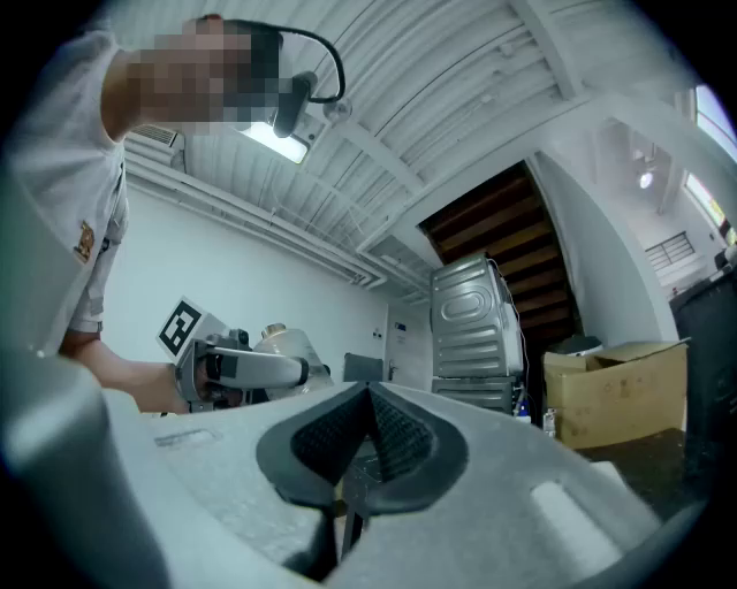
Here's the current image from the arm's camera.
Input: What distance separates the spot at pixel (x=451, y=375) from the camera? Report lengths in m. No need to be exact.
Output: 0.99 metres
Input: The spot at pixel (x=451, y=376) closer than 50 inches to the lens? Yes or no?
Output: Yes
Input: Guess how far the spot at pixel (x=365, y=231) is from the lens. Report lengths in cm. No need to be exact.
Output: 228 centimetres
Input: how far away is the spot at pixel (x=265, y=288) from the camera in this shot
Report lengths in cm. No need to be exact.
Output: 194 centimetres
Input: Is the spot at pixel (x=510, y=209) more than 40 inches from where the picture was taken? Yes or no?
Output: Yes
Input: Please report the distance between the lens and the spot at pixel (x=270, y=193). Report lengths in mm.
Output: 1785 millimetres
